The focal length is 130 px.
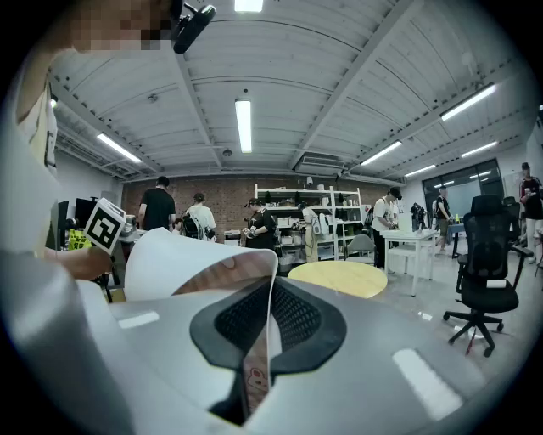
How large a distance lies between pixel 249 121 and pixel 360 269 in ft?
6.809

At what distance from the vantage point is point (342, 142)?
259.2 cm

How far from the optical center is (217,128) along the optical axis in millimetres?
2030

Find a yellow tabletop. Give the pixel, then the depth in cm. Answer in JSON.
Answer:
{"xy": [350, 277], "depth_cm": 66.0}

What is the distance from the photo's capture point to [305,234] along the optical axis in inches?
97.25

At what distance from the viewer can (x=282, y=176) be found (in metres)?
3.630

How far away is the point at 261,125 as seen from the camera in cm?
210.4

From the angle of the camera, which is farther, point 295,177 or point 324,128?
point 295,177

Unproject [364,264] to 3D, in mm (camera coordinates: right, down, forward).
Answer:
(660, 377, 792)

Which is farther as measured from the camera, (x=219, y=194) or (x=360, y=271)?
(x=219, y=194)

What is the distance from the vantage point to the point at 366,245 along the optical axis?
182.2cm

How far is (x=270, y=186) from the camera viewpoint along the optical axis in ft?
11.605

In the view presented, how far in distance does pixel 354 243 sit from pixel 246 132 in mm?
2542

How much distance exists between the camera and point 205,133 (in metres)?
1.900

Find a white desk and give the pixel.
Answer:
[417,241]

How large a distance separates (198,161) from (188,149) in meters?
0.520

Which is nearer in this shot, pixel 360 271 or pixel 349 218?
pixel 360 271

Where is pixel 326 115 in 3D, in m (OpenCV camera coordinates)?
(0.803, -1.533, 1.625)

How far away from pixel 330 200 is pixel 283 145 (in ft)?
6.271
